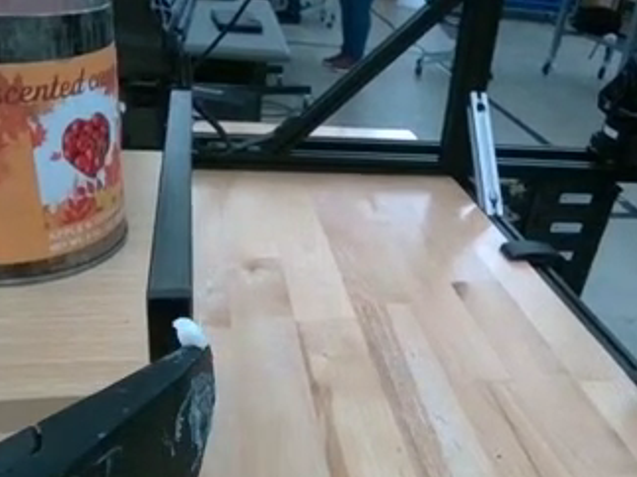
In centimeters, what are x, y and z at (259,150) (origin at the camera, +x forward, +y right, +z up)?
(73.1, -6.5, 9.9)

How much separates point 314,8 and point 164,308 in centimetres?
511.5

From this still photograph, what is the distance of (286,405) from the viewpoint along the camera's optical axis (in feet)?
1.282

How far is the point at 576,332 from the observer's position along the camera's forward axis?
0.487m

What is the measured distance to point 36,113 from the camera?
201mm

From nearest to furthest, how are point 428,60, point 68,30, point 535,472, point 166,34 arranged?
point 68,30 → point 535,472 → point 166,34 → point 428,60

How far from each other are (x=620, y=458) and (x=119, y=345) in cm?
31.3

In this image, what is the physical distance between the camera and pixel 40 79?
0.646ft

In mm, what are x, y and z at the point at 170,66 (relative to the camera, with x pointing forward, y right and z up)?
(670, -150, 177)

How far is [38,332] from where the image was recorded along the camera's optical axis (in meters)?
0.198

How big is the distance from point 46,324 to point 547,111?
4087 mm

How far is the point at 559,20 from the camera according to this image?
207.30 inches

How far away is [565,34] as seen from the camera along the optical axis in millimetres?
5598

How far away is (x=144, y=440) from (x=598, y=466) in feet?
1.151

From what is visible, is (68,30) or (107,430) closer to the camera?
(107,430)

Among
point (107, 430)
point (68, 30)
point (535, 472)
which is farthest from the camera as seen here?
point (535, 472)

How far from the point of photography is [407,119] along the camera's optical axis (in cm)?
367.3

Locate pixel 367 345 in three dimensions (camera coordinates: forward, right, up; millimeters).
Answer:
(451, 36, -76)

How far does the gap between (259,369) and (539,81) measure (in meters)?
4.720

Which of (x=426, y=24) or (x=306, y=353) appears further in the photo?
(x=426, y=24)

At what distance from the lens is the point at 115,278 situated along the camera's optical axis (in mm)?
227

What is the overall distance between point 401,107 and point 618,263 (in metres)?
1.839

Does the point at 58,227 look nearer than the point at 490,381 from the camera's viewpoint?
Yes
